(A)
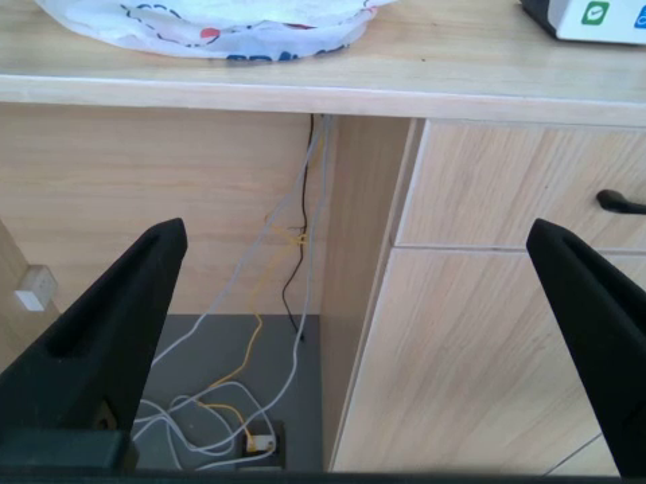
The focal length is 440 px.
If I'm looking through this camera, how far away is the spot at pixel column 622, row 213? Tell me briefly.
Approximately 35.0 centimetres.
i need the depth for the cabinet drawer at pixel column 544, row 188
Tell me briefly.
It's about 35.4 centimetres away.
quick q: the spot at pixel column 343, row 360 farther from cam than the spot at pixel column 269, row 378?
no
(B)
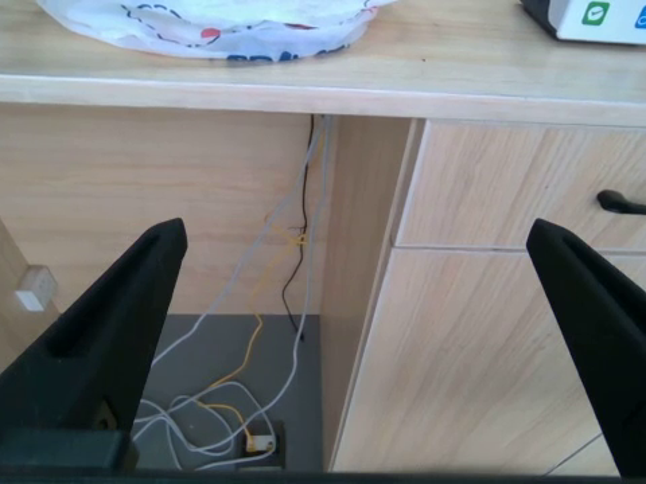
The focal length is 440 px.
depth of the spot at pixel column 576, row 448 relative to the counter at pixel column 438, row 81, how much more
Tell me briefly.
The spot at pixel column 576, row 448 sits 45.2 centimetres further back.
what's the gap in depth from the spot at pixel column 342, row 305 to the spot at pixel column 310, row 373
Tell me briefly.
45.0 centimetres.
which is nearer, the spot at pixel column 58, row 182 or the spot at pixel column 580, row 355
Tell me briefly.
Closer: the spot at pixel column 580, row 355
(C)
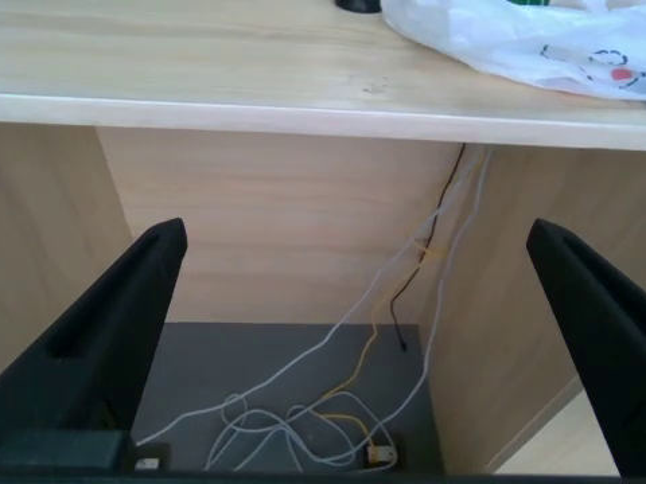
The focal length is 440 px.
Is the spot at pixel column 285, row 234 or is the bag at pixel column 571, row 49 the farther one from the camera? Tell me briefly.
Farther: the spot at pixel column 285, row 234
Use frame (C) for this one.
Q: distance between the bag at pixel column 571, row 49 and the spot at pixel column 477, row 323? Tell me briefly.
Close to 65.8 centimetres.
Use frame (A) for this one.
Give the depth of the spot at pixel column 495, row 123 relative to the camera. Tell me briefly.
About 31.9 centimetres.
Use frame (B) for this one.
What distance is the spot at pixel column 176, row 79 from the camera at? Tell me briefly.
Depth: 28.8 centimetres.
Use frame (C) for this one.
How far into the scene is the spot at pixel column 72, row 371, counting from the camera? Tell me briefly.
That's 7.6 centimetres.
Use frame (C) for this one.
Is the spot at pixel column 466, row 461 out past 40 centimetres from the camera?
yes
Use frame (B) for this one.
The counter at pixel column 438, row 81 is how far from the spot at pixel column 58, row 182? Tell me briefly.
approx 87.0 centimetres
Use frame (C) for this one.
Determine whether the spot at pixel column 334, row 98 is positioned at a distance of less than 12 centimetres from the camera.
no
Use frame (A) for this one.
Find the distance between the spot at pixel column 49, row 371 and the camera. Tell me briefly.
About 7.5 centimetres.
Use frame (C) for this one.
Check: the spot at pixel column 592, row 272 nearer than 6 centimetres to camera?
no
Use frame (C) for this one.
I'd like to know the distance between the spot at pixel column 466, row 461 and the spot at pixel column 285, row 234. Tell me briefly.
Straight line: 61.3 centimetres.
